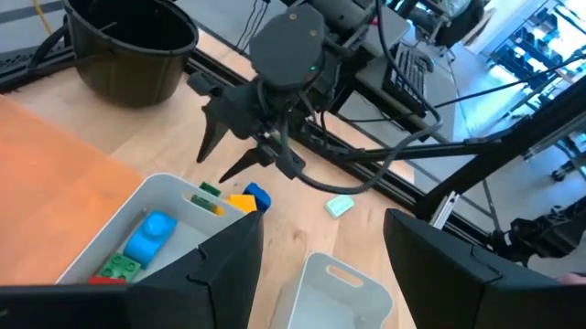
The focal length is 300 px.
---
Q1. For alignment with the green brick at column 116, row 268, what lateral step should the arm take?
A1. 20.3 cm to the left

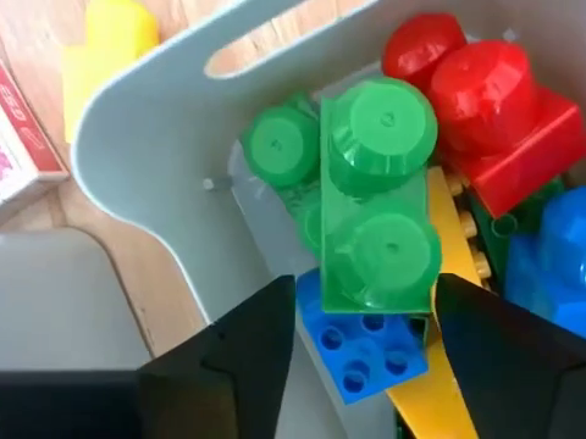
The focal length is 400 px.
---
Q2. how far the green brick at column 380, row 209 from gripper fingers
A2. about 2.6 cm

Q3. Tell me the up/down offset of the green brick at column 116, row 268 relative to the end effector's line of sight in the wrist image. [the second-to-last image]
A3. 15.4 cm down

